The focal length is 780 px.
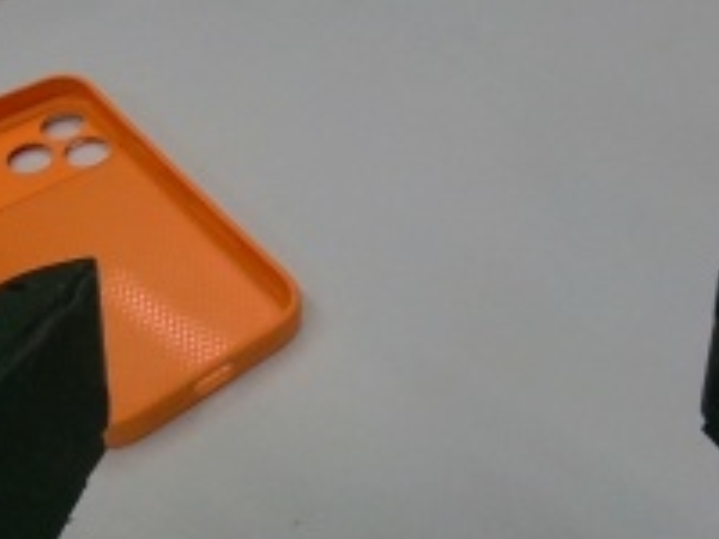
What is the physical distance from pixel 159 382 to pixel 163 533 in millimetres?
44

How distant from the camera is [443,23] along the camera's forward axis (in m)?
0.358

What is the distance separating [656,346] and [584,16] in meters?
0.193

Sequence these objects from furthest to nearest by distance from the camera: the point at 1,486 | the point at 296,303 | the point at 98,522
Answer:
the point at 296,303, the point at 98,522, the point at 1,486

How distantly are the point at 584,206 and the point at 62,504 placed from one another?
0.751 feet

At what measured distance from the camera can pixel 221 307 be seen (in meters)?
0.237

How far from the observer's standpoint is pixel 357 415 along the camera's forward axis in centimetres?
21.3

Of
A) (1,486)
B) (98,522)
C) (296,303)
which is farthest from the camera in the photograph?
(296,303)

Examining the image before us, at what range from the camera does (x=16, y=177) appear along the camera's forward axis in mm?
275

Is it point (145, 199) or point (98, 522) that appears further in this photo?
point (145, 199)

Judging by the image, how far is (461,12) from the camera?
365 mm

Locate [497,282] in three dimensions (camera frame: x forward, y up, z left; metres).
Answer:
(0.248, -0.004, -0.043)

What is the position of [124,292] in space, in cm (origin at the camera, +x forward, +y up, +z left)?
(24.0, -0.7, 7.3)

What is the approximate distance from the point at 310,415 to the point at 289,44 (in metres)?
0.192

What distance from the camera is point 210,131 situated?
0.299 m

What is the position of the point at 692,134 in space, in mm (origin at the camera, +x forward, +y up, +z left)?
(302, 52, -127)

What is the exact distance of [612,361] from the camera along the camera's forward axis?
0.228 m

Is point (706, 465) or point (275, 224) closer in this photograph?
point (706, 465)

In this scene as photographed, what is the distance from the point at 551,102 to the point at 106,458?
0.711ft

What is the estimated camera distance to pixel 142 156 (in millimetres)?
278

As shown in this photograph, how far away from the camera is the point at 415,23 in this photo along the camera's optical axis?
1.174 ft

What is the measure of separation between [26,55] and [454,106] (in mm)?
187

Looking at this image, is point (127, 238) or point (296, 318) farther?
point (127, 238)
